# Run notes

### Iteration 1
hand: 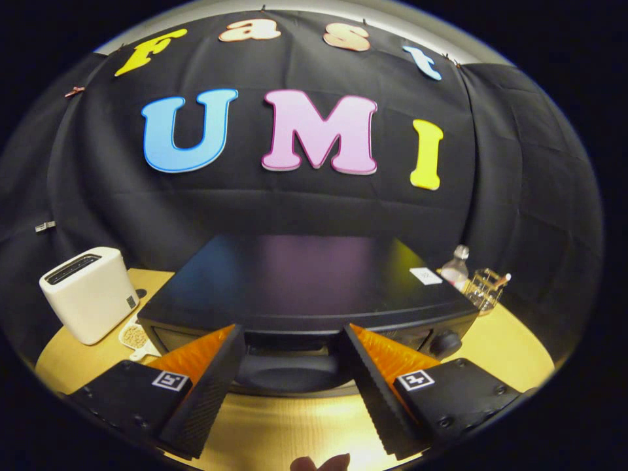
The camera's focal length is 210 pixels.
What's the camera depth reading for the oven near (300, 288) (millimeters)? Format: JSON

{"value_mm": 202}


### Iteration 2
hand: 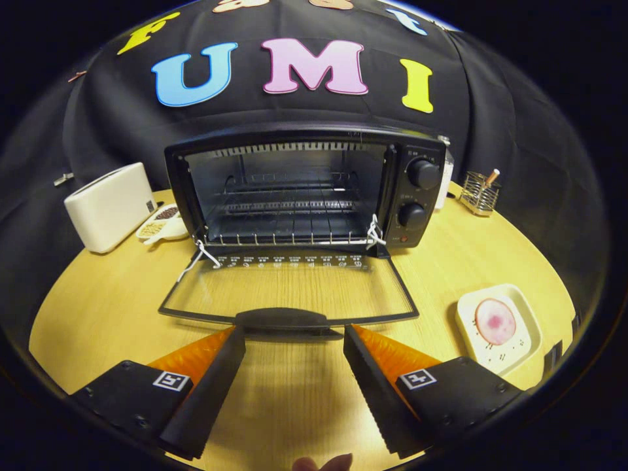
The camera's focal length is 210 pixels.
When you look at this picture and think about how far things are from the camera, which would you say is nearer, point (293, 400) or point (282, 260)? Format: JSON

{"value": "point (293, 400)"}

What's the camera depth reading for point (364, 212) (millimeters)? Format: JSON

{"value_mm": 332}

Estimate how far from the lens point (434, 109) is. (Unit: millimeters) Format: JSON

{"value_mm": 638}


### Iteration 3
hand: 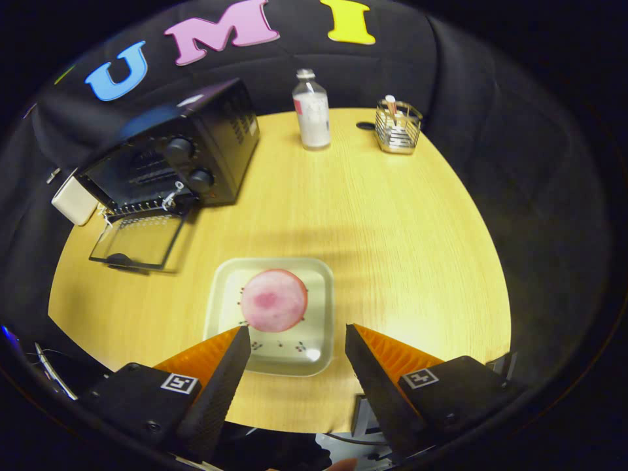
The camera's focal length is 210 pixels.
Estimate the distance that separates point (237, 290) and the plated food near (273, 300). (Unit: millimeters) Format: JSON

{"value_mm": 56}


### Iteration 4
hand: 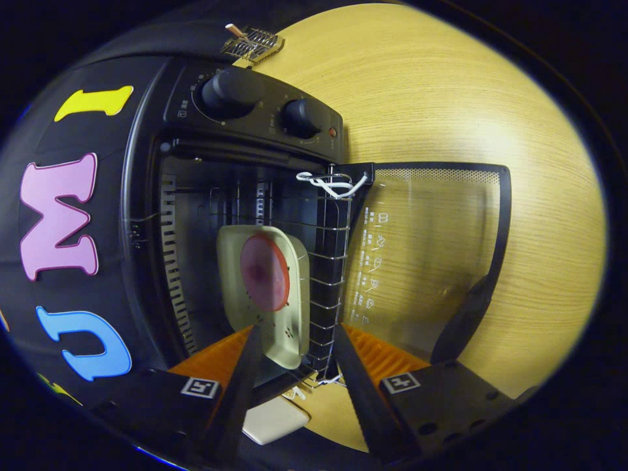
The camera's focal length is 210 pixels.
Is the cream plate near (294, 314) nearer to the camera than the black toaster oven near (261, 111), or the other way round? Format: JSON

{"value": "black toaster oven"}

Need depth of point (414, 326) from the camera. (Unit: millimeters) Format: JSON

{"value_mm": 185}

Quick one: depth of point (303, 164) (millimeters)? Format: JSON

{"value_mm": 159}

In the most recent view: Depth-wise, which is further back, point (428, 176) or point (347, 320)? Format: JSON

{"value": "point (347, 320)"}

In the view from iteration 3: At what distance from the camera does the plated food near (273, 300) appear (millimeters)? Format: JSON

{"value_mm": 237}

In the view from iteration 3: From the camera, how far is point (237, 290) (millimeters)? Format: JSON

{"value_mm": 257}

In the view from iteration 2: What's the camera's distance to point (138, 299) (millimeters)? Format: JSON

{"value_mm": 226}

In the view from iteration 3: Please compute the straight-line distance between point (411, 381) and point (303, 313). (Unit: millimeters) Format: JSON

{"value_mm": 178}

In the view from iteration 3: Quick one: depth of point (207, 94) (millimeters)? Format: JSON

{"value_mm": 228}

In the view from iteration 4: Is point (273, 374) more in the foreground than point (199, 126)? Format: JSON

{"value": false}

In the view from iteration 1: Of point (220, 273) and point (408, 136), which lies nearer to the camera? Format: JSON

{"value": "point (220, 273)"}

